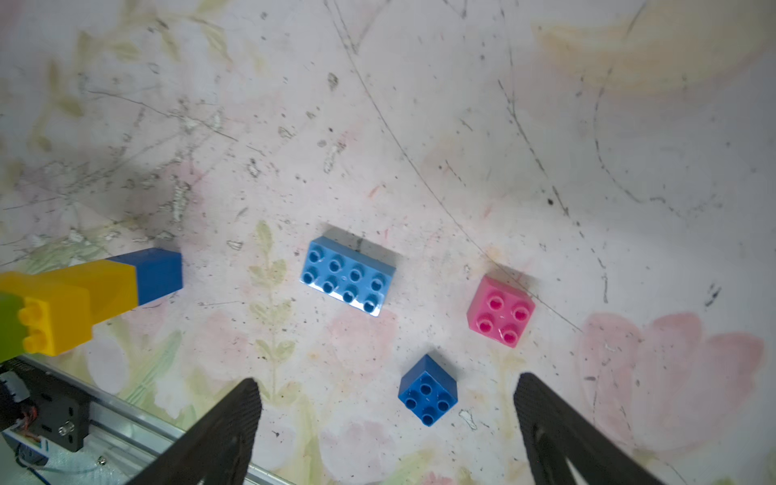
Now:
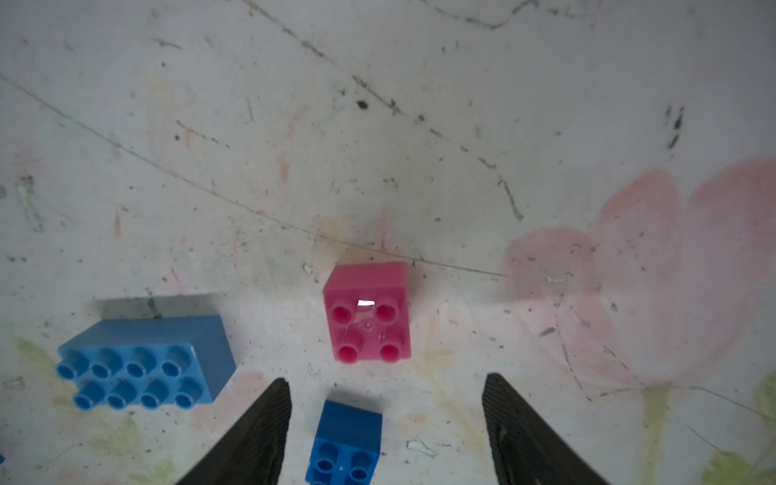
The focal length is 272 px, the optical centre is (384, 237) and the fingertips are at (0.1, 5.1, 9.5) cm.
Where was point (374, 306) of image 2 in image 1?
[514, 307]
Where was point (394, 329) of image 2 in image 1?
[517, 326]
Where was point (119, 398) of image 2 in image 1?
[331, 286]
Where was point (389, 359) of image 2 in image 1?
[507, 342]
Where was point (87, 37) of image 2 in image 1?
[428, 101]
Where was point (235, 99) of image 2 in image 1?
[484, 166]
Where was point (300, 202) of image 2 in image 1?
[486, 232]
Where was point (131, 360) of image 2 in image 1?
[354, 269]
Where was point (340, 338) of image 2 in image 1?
[485, 316]
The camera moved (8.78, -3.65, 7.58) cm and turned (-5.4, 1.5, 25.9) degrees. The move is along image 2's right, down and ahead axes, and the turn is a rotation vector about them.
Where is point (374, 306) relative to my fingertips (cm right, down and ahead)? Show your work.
Same point in image 1: (514, 307)
Lens distortion: small
Corrected for the turn = (514, 307) rotated by (5.4, -1.5, -25.9) degrees = (516, 220)
Parallax in x = 516 - 374 = 142 px
Pixels from centre = 516 - 384 = 132 px
Depth = (focal length · move right - pixels from centre · move ahead) / parallax = (272 · 8.78 - 132 · 7.58) / 142 = (2388.16 - 1000.56) / 142 = 1387.6 / 142 = 9.8 cm
Right of the camera ≈ -0.4 cm
Down from the camera ≈ 2.3 cm
From the fingertips = (right, down, depth) - fingertips = (-0.4, 2.3, 9.8) - (0.1, 5.1, 9.5) = (-0.5, -2.8, 0.3) cm
Would closing now pinch that exact spot? no
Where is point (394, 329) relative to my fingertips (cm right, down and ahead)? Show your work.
Same point in image 1: (517, 326)
Lens distortion: small
Corrected for the turn = (517, 326) rotated by (5.4, -1.5, -25.9) degrees = (526, 235)
Parallax in x = 526 - 394 = 132 px
Pixels from centre = 526 - 384 = 142 px
Depth = (focal length · move right - pixels from centre · move ahead) / parallax = (272 · 8.78 - 142 · 7.58) / 132 = (2388.16 - 1076.36) / 132 = 1311.8 / 132 = 9.9 cm
Right of the camera ≈ 0.4 cm
Down from the camera ≈ 3.1 cm
From the fingertips = (right, down, depth) - fingertips = (0.4, 3.1, 9.9) - (0.1, 5.1, 9.5) = (0.3, -2.0, 0.4) cm
Would closing now pinch that exact spot? maybe
